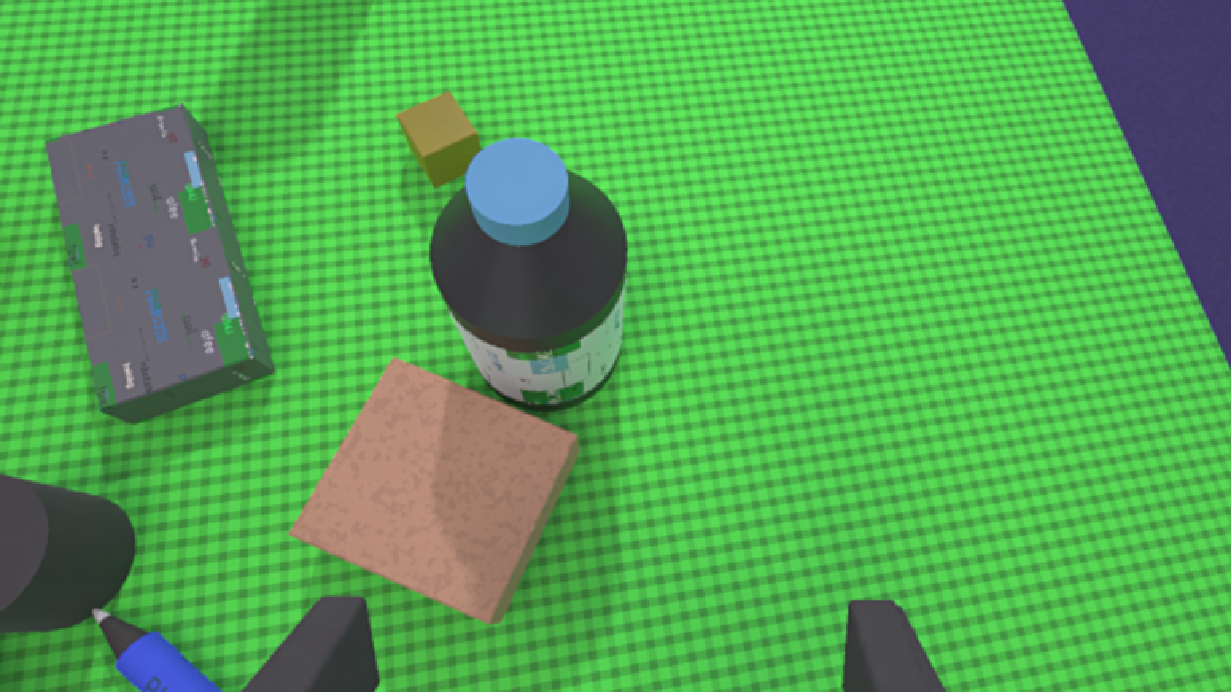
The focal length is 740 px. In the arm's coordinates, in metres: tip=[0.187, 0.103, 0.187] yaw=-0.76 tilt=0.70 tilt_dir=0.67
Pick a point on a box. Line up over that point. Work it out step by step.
Box: at (439, 490)
Going straight down, the gripper lands at: (603, 622)
Error right in the image: about -0.066 m
Error up in the image: about 0.048 m
Image right, in the arm's axes = (cos(yaw), sin(yaw)) = (cos(-0.76), sin(-0.76)) = (0.725, -0.689)
Image up, in the arm's axes = (-sin(yaw), cos(yaw)) = (0.689, 0.725)
Move = error right * image right + error up * image up = -0.066 * (0.725, -0.689) + 0.048 * (0.689, 0.725) = (-0.015, 0.080) m
Target = tip + move = (0.187, 0.103) + (-0.015, 0.080) = (0.172, 0.183) m
Distance to move = sqrt((-0.015)^2 + 0.080^2) = 0.081 m
Lined up already (within 0.02 m)? 0.081 >= 0.02, so no
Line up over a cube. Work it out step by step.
Cube: at (439, 137)
Going straight down, the gripper lands at: (603, 622)
Error right in the image: about -0.087 m
Error up in the image: about 0.217 m
Image right, in the arm's axes = (cos(yaw), sin(yaw)) = (cos(-0.76), sin(-0.76)) = (0.725, -0.689)
Image up, in the arm's axes = (-sin(yaw), cos(yaw)) = (0.689, 0.725)
Move = error right * image right + error up * image up = -0.087 * (0.725, -0.689) + 0.217 * (0.689, 0.725) = (0.086, 0.217) m
Target = tip + move = (0.187, 0.103) + (0.086, 0.217) = (0.273, 0.320) m
Distance to move = sqrt(0.086^2 + 0.217^2) = 0.233 m
Lined up already (within 0.02 m)? 0.233 >= 0.02, so no
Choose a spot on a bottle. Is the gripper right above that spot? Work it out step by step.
Bottle: at (533, 276)
Going straight down, the gripper lands at: (603, 622)
Error right in the image: about -0.027 m
Error up in the image: about 0.104 m
Image right, in the arm's axes = (cos(yaw), sin(yaw)) = (cos(-0.76), sin(-0.76)) = (0.725, -0.689)
Image up, in the arm's axes = (-sin(yaw), cos(yaw)) = (0.689, 0.725)
Move = error right * image right + error up * image up = -0.027 * (0.725, -0.689) + 0.104 * (0.689, 0.725) = (0.052, 0.094) m
Target = tip + move = (0.187, 0.103) + (0.052, 0.094) = (0.239, 0.197) m
Distance to move = sqrt(0.052^2 + 0.094^2) = 0.107 m
Lined up (within 0.02 m)? 0.107 >= 0.02, so no
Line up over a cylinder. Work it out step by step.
Cylinder: at (59, 554)
Going straight down, the gripper lands at: (603, 622)
Error right in the image: about -0.193 m
Error up in the image: about 0.023 m
Image right, in the arm's axes = (cos(yaw), sin(yaw)) = (cos(-0.76), sin(-0.76)) = (0.725, -0.689)
Image up, in the arm's axes = (-sin(yaw), cos(yaw)) = (0.689, 0.725)
Move = error right * image right + error up * image up = -0.193 * (0.725, -0.689) + 0.023 * (0.689, 0.725) = (-0.124, 0.150) m
Target = tip + move = (0.187, 0.103) + (-0.124, 0.150) = (0.063, 0.253) m
Distance to move = sqrt((-0.124)^2 + 0.150^2) = 0.195 m
Lined up already (within 0.02 m)? 0.195 >= 0.02, so no
